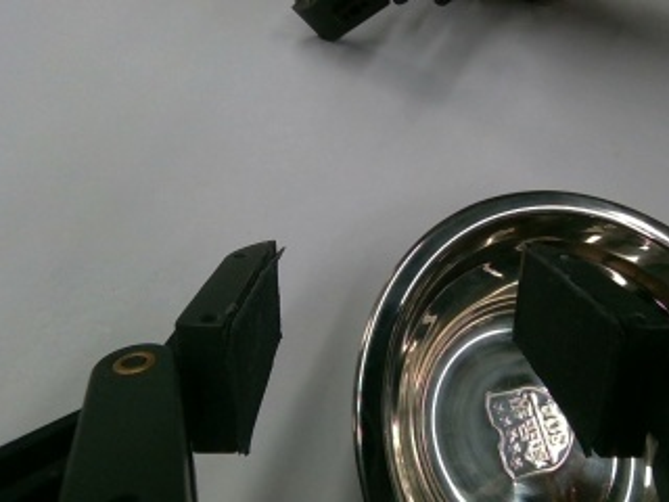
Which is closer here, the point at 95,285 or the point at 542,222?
the point at 542,222

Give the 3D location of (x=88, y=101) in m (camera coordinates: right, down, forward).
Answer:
(-0.103, -0.063, 0.195)

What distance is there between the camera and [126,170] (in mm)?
184

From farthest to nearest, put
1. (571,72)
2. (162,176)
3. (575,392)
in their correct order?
(571,72) > (162,176) > (575,392)

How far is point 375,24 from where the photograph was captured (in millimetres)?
232

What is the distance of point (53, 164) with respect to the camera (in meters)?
0.182

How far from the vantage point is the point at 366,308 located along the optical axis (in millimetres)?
170

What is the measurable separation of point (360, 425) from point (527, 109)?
18.0 cm

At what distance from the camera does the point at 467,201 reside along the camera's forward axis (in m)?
0.194

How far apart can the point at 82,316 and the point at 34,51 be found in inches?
4.93

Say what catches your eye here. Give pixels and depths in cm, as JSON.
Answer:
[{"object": "bowl", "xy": [532, 429], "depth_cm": 14.1}]

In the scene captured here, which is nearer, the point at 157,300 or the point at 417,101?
the point at 157,300

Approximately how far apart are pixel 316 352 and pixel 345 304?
21 millimetres

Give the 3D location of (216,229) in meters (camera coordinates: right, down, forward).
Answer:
(-0.045, -0.008, 0.177)

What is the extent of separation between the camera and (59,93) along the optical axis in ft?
0.641

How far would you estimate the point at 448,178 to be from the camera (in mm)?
198

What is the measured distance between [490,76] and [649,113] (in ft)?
0.291

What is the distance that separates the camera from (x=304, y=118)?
203 mm
